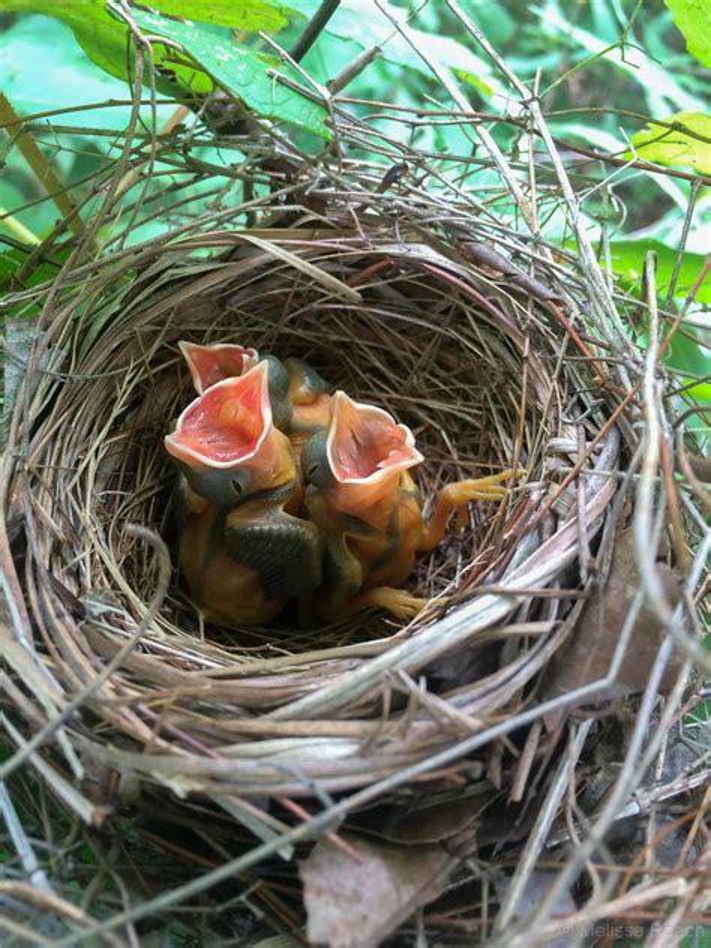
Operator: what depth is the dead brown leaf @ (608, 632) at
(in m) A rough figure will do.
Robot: It's about 0.19 m away.
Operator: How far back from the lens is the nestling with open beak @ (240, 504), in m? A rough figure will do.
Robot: Looks like 0.24 m.
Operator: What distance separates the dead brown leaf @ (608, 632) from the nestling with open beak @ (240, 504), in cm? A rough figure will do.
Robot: That's roughly 8 cm.
